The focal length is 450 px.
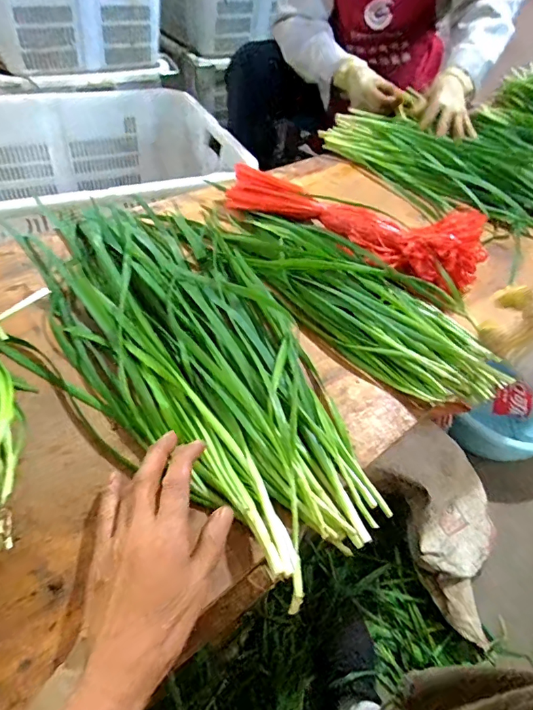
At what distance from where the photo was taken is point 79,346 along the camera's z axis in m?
0.42

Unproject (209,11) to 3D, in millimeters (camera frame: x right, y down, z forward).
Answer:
(-156, -936, 1218)

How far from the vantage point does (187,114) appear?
1.11 m

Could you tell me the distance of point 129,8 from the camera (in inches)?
41.88

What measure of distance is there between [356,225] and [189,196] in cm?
24.3

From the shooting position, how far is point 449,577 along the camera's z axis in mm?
700

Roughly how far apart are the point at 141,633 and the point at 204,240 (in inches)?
16.90

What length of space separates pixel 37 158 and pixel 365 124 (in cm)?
78.4

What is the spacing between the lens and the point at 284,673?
0.63m

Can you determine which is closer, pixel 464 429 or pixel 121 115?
pixel 464 429

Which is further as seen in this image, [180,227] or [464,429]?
[464,429]

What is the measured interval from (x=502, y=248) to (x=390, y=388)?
34.9 cm

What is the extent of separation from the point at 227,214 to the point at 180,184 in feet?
1.11

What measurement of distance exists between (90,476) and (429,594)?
2.046 ft

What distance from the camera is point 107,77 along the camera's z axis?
1149mm

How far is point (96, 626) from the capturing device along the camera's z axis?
0.831 feet

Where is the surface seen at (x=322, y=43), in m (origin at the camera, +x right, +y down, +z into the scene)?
(0.117, -0.654, 0.937)

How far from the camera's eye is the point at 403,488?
747 mm

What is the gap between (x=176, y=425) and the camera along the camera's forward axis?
1.219ft

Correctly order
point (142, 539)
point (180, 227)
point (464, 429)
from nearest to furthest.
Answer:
point (142, 539), point (180, 227), point (464, 429)

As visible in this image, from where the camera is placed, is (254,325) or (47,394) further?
(254,325)

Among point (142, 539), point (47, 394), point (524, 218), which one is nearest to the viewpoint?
point (142, 539)

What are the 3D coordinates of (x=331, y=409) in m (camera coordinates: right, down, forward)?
(0.061, 0.051, 0.420)
